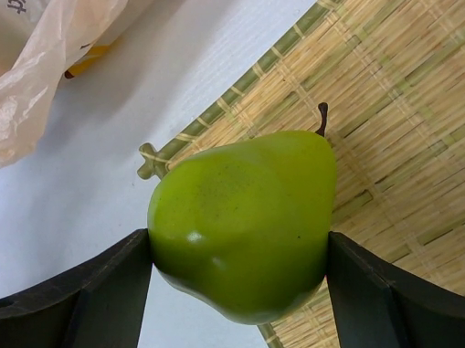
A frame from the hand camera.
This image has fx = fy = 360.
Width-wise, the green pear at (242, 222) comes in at 7.4cm.
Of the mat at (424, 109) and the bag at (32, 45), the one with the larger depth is the bag.
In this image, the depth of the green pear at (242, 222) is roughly 11.7cm.
